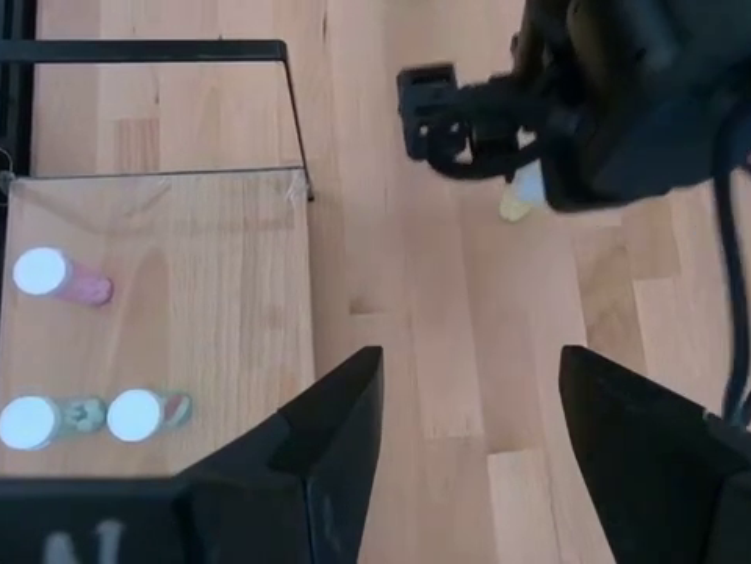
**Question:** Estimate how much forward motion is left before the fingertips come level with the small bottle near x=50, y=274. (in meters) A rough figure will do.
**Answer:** Approximately 0.16 m.

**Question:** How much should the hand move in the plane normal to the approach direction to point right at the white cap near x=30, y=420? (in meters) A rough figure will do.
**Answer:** Left by 0.21 m and down by 0.10 m.

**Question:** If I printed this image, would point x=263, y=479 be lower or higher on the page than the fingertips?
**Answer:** Lower.

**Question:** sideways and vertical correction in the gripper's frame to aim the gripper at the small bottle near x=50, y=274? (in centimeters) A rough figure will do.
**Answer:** Left by 21 cm and down by 4 cm.

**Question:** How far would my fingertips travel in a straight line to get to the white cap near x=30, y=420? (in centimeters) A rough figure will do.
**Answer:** Approximately 26 cm.

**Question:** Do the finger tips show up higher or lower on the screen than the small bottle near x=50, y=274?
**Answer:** Lower.

